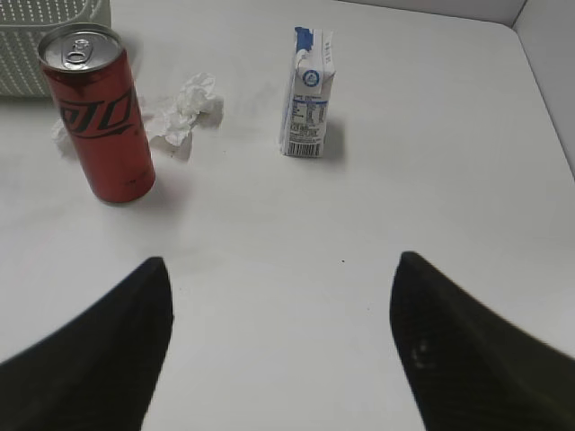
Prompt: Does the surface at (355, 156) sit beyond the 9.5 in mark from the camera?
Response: yes

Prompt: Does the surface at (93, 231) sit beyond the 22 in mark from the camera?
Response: no

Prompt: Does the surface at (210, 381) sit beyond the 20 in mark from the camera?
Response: no

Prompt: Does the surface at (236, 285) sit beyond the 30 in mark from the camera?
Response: no

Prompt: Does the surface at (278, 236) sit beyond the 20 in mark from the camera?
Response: no

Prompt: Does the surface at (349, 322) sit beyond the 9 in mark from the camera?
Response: yes

